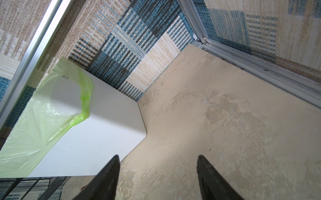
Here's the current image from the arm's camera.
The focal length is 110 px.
Which would the camera see as farther away: point [95, 54] or the white bin @ [97, 138]? Tell me briefly. -> Point [95, 54], by depth.
closest to cam between point [36, 85] and point [67, 158]? Tell me briefly. -> Going with point [67, 158].
For this image, is point [191, 62] less than 0.2 m away from the camera? -> no
Can you estimate how far point [36, 85] is from the white bin @ [97, 138]? Tell me briefly. -> roughly 0.308 m
So is point [169, 99] further from the camera than 0.6 m, would you say? -> no
camera to point [65, 53] distance pls
Answer in a sentence. -> It's about 0.379 m away.
